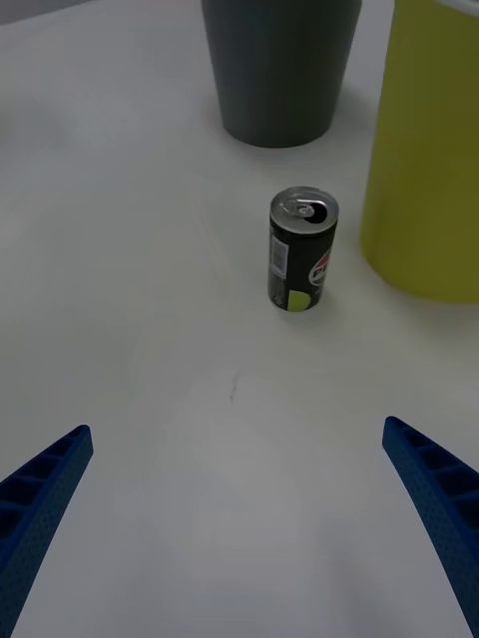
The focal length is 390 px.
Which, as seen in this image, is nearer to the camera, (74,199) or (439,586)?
(439,586)

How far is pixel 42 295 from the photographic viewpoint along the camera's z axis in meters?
0.373

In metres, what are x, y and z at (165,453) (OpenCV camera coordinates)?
(-0.052, 0.098, 0.291)

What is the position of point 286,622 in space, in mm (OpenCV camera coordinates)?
(31, 182, 234)

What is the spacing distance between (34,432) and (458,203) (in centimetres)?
35.6

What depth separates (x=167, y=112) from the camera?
1.871 feet

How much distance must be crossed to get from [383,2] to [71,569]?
0.983 metres

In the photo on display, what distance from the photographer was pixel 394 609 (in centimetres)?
23.9

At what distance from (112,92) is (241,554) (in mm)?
652

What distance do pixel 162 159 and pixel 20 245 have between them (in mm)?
207

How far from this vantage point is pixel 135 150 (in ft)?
1.693

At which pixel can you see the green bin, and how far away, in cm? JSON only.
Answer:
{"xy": [429, 159], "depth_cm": 26.6}

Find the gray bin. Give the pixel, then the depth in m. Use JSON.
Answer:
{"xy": [278, 65], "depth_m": 0.421}

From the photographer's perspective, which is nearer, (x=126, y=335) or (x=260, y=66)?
(x=126, y=335)

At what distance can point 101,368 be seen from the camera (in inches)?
13.01

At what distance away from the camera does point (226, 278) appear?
0.390 m

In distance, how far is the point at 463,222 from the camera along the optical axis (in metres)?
0.285

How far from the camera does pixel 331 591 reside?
0.799 ft

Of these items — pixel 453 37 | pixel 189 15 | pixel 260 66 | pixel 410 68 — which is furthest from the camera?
pixel 189 15
